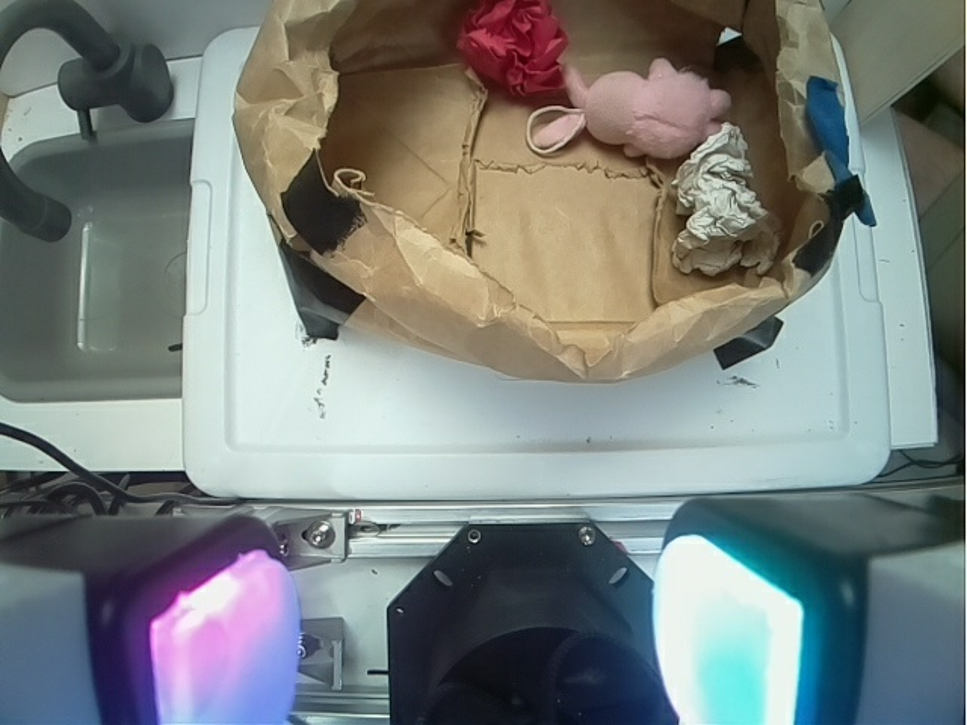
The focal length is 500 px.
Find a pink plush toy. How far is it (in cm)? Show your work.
Location: (662, 114)
Edges: (628, 154), (630, 72)
Span in the image = √((630 − 628)² + (154 − 72)²) = 82 px
Actual span ≈ 4.2 cm
Depth = focal length × actual span / span in the image = 500 × 4.2 / 82 = 25.6 cm
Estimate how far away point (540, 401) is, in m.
0.28
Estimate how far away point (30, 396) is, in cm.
31.5
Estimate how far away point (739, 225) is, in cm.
23.0
